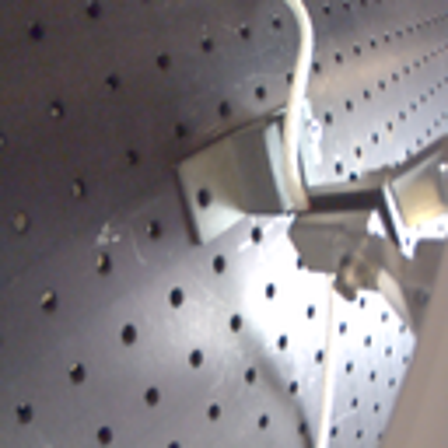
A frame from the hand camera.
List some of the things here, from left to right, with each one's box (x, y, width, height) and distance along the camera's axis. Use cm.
1. metal pegboard: [0, 0, 448, 448]; 14.6 cm
2. metal bracket: [178, 102, 144, 143]; 17.4 cm

